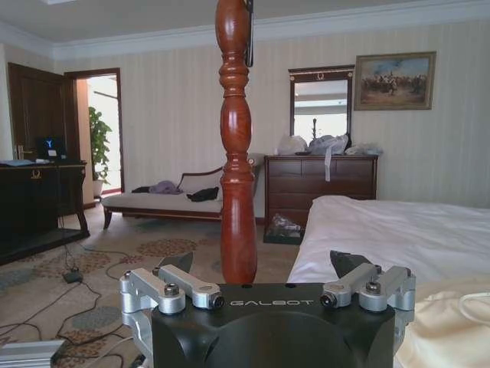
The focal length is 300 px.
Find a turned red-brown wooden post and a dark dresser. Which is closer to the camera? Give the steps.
Turned red-brown wooden post: at (239, 249), depth ~ 75.5 cm
Dark dresser: at (295, 178), depth ~ 326.2 cm
Compare the depths: 75.5 < 326.2
Answer: turned red-brown wooden post
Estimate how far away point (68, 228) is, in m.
3.61
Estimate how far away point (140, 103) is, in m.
4.18
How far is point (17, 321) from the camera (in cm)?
160.0
